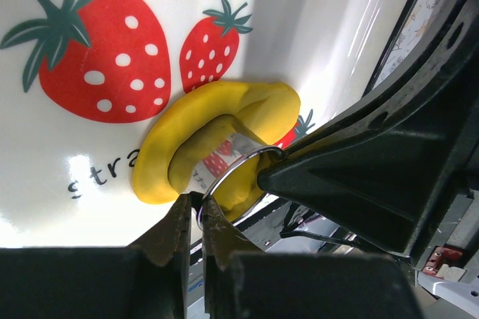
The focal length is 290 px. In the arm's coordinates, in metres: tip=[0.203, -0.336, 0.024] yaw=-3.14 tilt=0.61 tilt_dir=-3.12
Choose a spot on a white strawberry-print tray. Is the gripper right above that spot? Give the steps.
White strawberry-print tray: at (43, 96)
Where the gripper would land: (181, 182)
Offset right in the picture ≈ -0.043 m
Offset up in the picture ≈ 0.069 m
Picture right, in the arm's axes = (cos(yaw), sin(yaw)) = (cos(-3.14), sin(-3.14)) = (-1.000, -0.002)
Picture up, in the arm's axes = (-sin(yaw), cos(yaw)) = (0.002, -1.000)
Move = offset right × picture right + offset up × picture up = -0.043 × (-1.000, -0.002) + 0.069 × (0.002, -1.000) = (0.043, -0.069) m
Goal = tip + move = (0.203, -0.336) + (0.043, -0.069) = (0.246, -0.405) m
Distance to move = √(0.043² + (-0.069)²) = 0.081 m
Lined up (within 0.02 m)? 0.081 ≥ 0.02, so no
